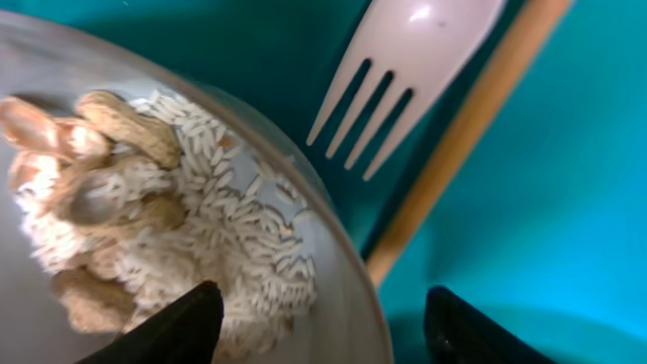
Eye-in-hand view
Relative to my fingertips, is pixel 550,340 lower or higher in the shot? lower
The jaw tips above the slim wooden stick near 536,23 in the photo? no
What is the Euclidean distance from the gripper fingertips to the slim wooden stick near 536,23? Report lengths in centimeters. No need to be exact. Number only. 9
